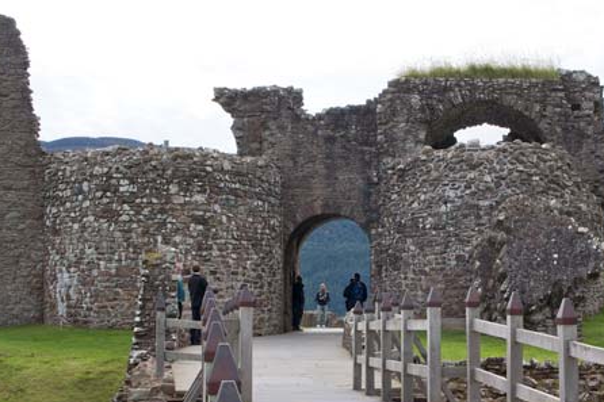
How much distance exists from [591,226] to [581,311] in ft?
9.02

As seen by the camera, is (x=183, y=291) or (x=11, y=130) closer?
(x=183, y=291)

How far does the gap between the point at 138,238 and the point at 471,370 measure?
1441cm

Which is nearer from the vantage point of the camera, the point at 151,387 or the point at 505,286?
the point at 151,387

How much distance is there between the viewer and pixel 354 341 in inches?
555

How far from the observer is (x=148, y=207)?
78.1 feet

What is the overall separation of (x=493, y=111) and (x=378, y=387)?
14.8 meters

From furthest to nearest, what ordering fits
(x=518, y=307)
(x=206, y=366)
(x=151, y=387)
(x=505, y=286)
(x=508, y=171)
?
(x=508, y=171)
(x=505, y=286)
(x=151, y=387)
(x=518, y=307)
(x=206, y=366)

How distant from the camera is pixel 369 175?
27116 mm

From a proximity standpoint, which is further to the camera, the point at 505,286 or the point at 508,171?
the point at 508,171

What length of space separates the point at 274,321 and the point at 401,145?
5460 mm

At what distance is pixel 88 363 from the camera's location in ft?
60.4

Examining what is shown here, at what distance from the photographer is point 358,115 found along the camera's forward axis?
27.5 metres

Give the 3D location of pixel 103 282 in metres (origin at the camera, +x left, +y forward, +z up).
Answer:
(4.51, 23.93, -1.86)

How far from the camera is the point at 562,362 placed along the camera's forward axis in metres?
7.88

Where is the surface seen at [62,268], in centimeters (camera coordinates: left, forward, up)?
(557, 2463, -159)

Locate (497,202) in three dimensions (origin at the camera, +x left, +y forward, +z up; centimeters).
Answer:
(-415, 2172, -2)

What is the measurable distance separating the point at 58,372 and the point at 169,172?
7238 millimetres

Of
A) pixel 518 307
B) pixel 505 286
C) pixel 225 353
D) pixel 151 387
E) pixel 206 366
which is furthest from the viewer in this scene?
pixel 505 286

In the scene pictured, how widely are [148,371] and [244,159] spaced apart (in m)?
11.2

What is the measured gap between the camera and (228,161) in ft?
81.5

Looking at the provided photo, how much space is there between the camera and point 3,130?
26340mm

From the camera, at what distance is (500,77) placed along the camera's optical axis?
86.6 ft
